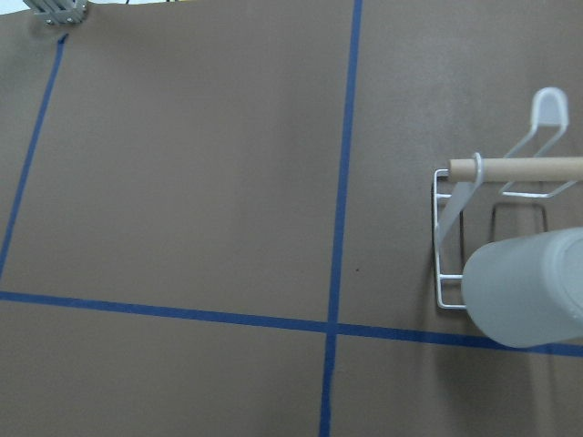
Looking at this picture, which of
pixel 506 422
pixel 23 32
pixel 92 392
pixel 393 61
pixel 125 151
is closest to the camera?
pixel 506 422

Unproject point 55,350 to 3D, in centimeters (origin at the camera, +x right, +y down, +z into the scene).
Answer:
(-25.3, 14.3, 44.8)

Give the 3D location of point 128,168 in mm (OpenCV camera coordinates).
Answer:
(-193, -57, 497)

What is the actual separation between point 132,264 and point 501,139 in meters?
0.405

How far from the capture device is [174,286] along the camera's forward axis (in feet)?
1.451

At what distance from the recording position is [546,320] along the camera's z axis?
0.234 meters

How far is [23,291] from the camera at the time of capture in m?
0.477

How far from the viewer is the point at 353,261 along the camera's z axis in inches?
16.24

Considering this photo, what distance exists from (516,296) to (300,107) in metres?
0.310

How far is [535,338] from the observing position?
0.257 m

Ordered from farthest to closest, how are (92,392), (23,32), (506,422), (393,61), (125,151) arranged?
(23,32) > (125,151) > (393,61) > (92,392) > (506,422)

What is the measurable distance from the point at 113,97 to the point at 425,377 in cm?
48.0

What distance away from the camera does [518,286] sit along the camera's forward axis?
0.800 feet

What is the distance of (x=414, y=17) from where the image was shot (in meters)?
0.479

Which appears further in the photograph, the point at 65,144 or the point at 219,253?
the point at 65,144

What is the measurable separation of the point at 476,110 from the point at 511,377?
25.7cm

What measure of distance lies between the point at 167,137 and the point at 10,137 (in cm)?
22.6

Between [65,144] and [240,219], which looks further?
[65,144]

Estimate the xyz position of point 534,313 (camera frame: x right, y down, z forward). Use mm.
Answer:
(136, 54, 237)

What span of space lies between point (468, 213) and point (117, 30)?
1.642 feet

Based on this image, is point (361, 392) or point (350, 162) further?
point (350, 162)

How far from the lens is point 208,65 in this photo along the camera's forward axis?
518 mm

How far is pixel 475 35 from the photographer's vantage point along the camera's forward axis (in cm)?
45.7
